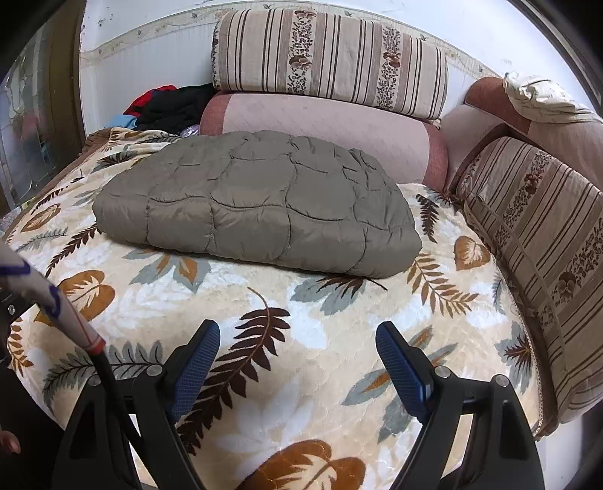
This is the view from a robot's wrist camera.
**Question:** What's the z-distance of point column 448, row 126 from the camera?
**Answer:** It's roughly 63.4 cm from the lens.

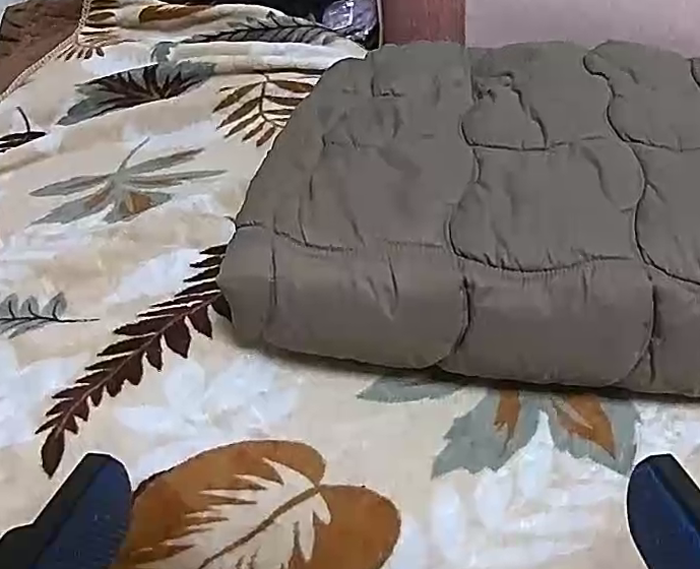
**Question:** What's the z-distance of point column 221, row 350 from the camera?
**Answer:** It's roughly 38.0 cm from the lens.

